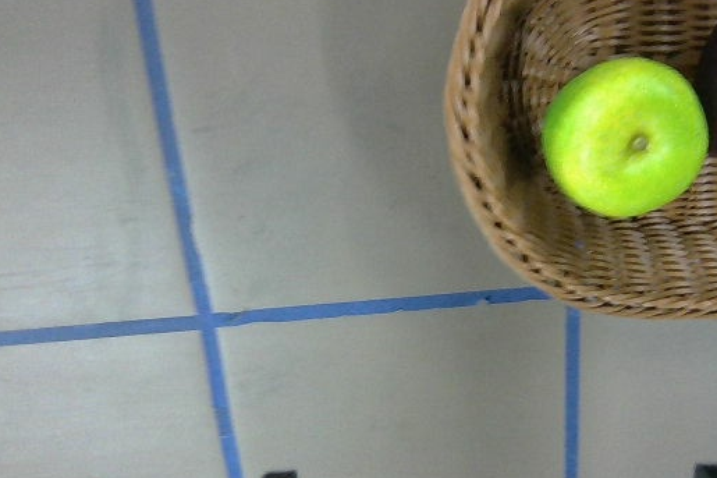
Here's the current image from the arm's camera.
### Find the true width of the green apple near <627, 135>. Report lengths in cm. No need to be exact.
about 8 cm

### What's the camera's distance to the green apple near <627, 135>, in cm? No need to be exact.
about 32 cm

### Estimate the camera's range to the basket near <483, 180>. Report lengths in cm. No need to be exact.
about 33 cm

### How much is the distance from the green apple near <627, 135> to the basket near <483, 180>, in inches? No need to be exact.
about 3 in

